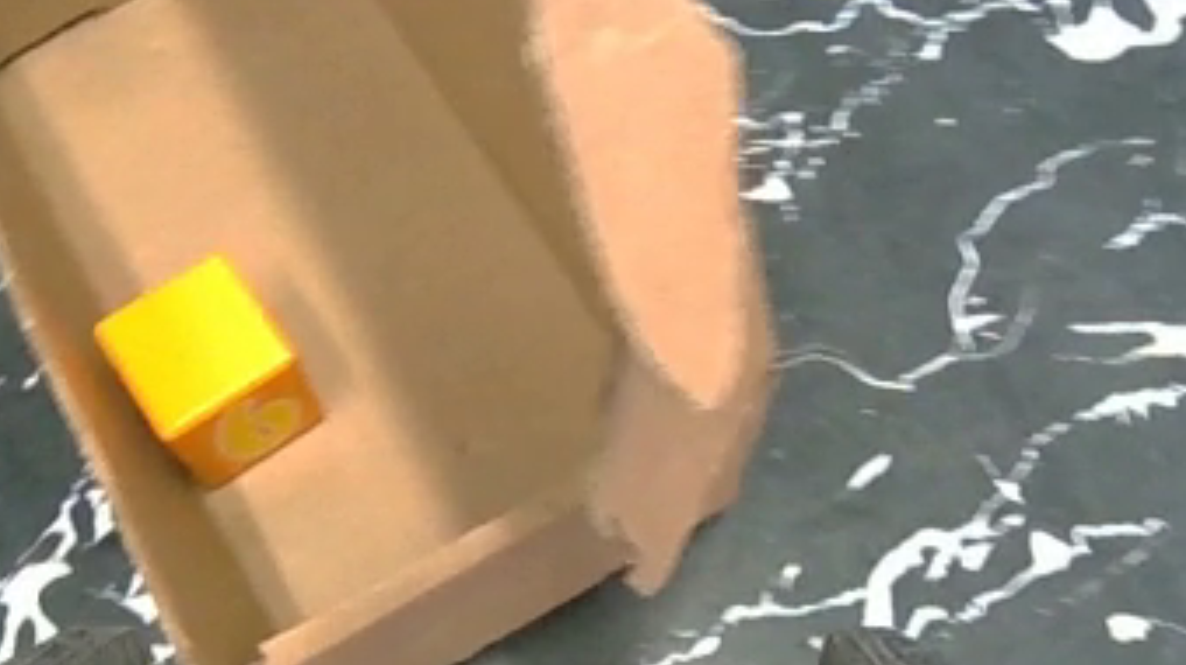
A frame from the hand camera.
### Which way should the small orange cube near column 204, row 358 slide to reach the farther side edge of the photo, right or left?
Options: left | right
right

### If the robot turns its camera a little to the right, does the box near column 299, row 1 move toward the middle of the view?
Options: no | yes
no

